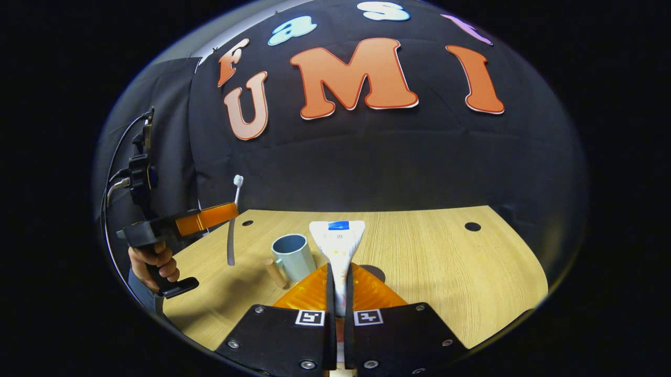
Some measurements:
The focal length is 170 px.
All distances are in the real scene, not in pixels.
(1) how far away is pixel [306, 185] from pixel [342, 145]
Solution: Roughly 218 millimeters.
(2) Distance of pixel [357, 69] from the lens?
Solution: Roughly 344 millimeters.
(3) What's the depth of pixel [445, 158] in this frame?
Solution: Roughly 399 millimeters.
